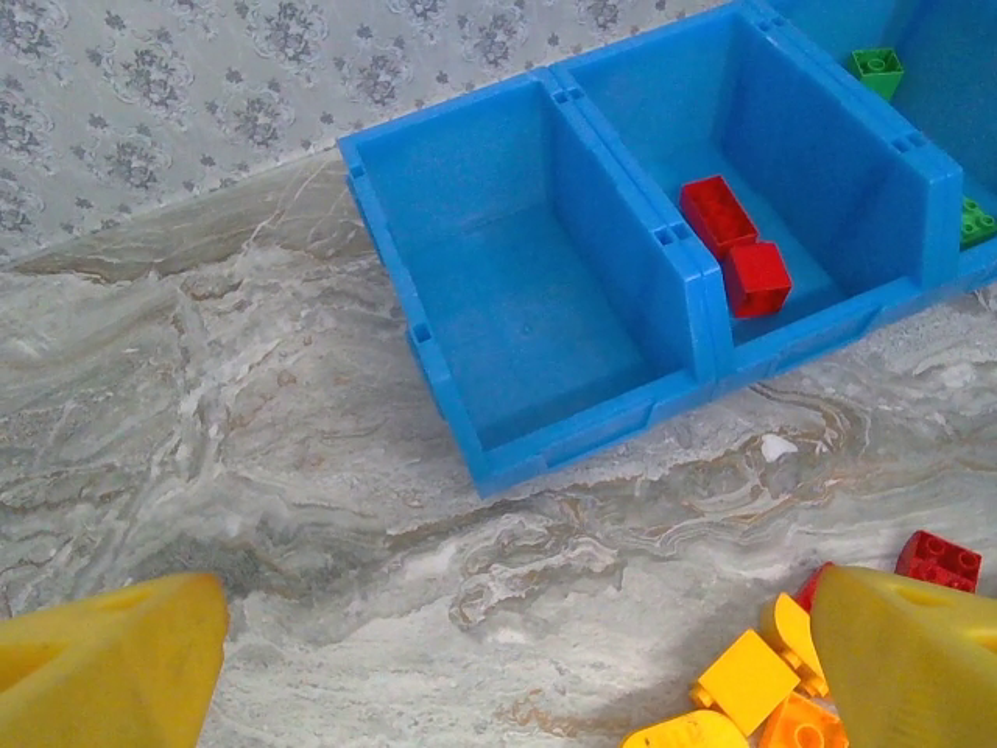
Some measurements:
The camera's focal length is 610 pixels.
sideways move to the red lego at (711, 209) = Right 0.146 metres.
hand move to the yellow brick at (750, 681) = Right 0.117 metres, then down 0.192 metres, then forward 0.136 metres.
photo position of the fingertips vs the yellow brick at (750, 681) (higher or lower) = Higher.
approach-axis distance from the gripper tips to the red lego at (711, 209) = 0.394 metres.
